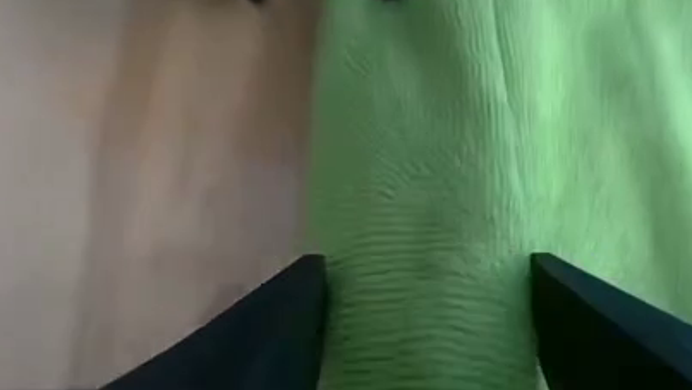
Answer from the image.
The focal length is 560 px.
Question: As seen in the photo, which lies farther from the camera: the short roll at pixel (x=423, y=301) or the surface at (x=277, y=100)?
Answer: the surface at (x=277, y=100)

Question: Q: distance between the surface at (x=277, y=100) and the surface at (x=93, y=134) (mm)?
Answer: roughly 44 mm

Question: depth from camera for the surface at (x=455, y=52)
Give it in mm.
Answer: roughly 126 mm

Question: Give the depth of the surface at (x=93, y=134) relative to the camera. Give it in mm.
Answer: roughly 131 mm

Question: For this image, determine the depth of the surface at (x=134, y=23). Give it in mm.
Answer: roughly 146 mm

